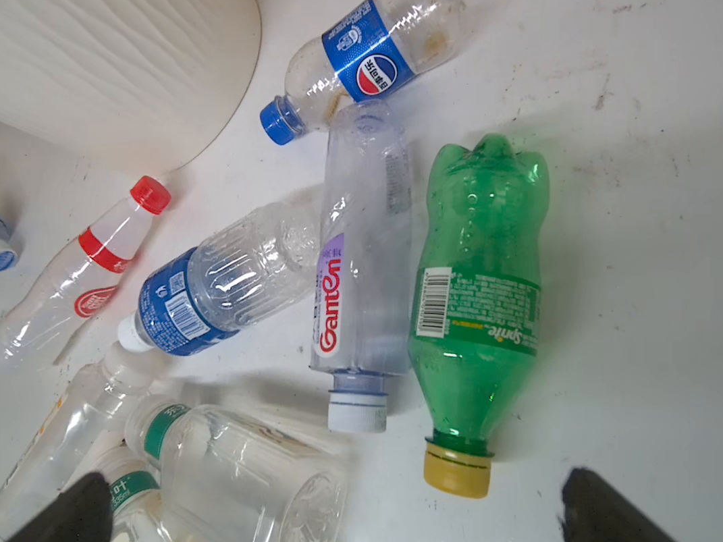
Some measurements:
### The spot occupied by the yellow cap at pixel [455, 471] is where the green bottle at pixel [473, 344] needs to end up; what move in the camera's left/right, up/down and forward/back directions gets it there? Use mm. No need to be exact. Use signs: + is right and down and forward.
-9, +53, -2

### I'm curious, is the green bottle narrower than 80 mm?
Yes.

